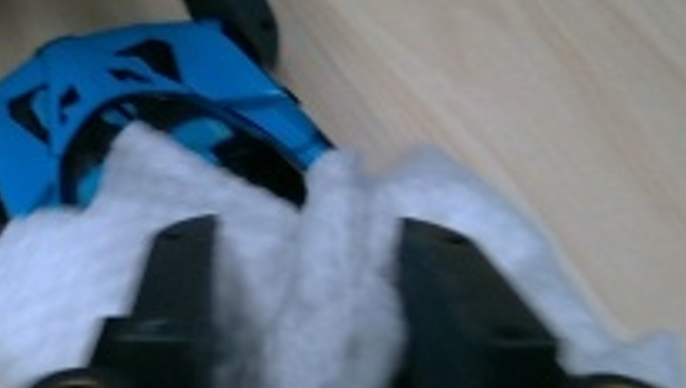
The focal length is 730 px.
Depth estimate for pixel (x=112, y=108), please. (Unit: centimetres)
About 14.6 cm
Does the car at (x=135, y=108) lie farther from the camera than the cloth at (x=299, y=326)?
Yes
what is distance between the car at (x=135, y=108) and the cloth at (x=299, y=326)
(Unit: centimetres)
About 7.4 cm
